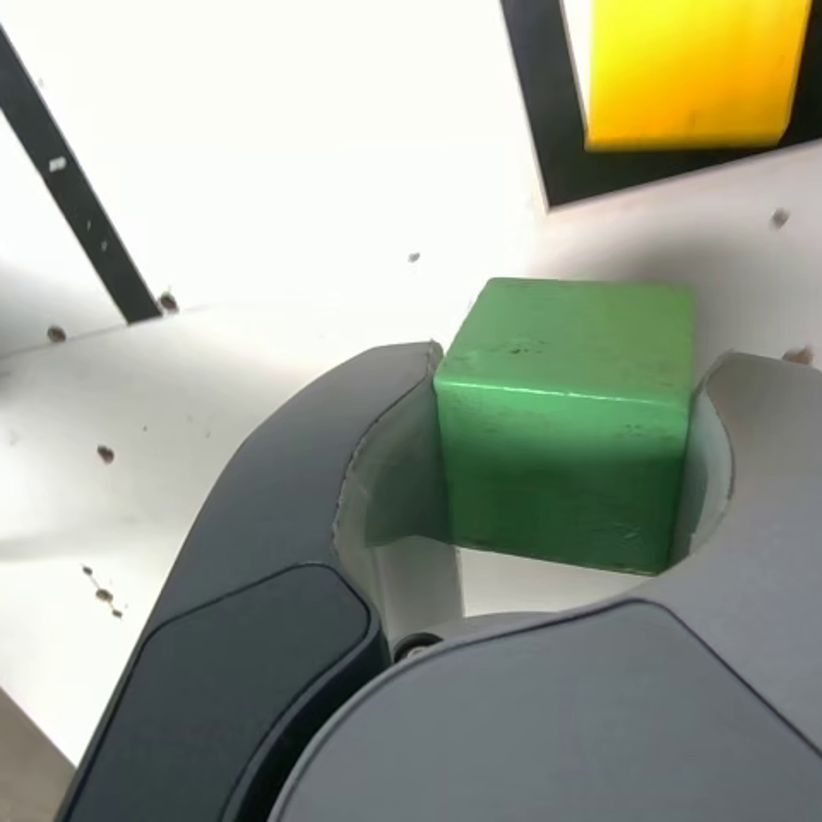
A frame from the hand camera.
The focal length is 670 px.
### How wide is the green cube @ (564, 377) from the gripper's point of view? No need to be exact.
Around 4cm across.

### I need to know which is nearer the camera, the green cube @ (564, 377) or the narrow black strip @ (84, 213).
The green cube is the nearer one.

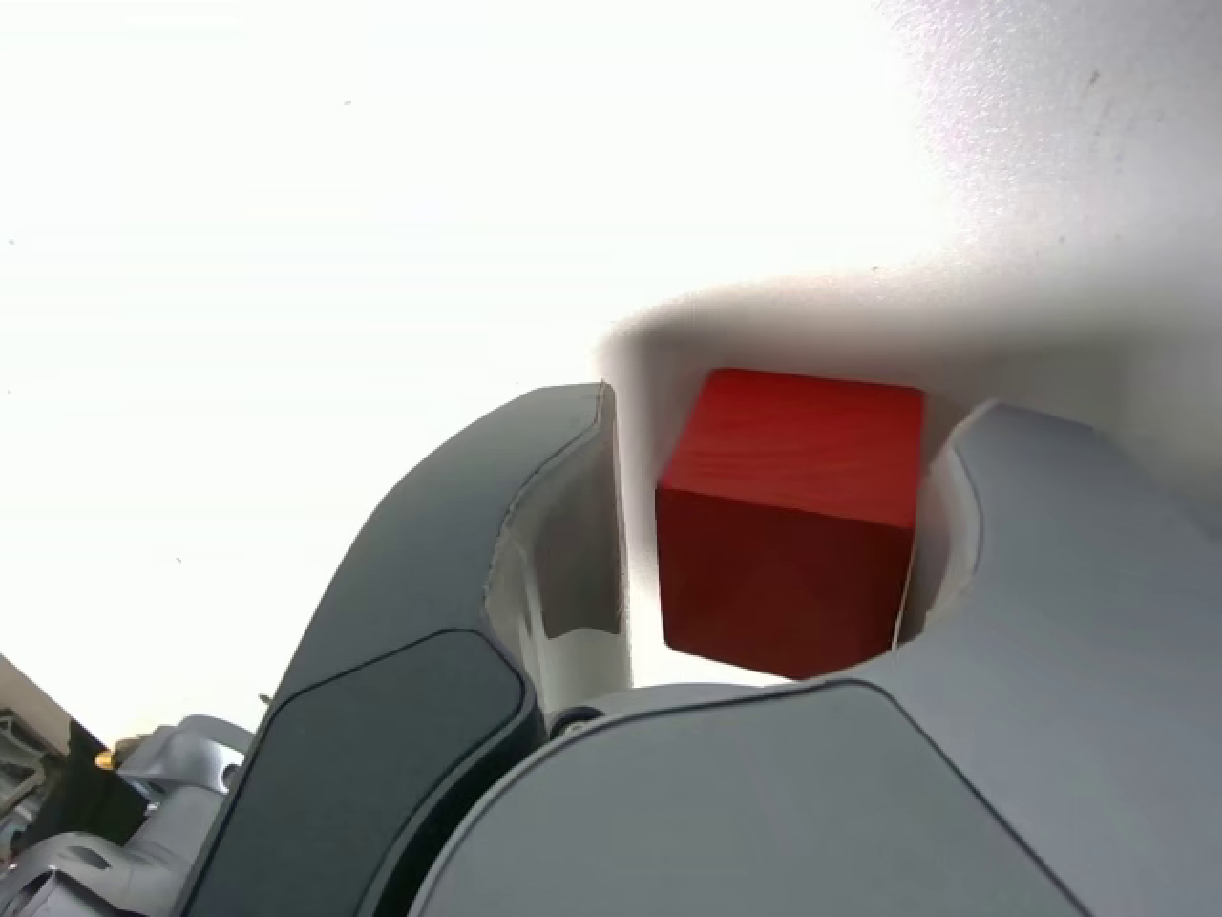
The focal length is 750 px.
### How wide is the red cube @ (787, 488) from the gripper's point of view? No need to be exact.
Around 4cm across.

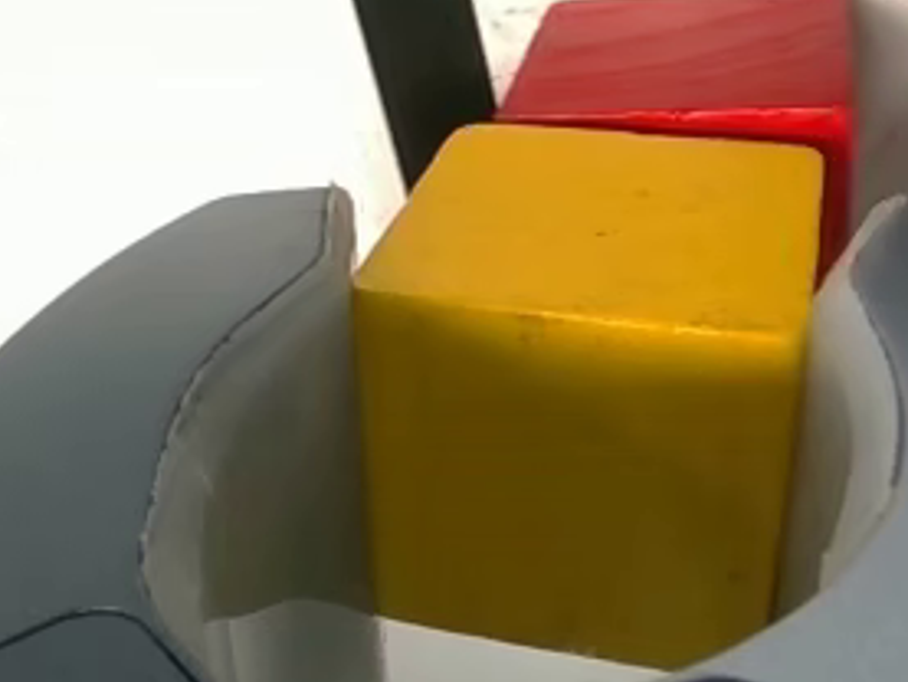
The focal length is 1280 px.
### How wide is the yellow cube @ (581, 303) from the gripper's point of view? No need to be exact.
Around 4cm across.

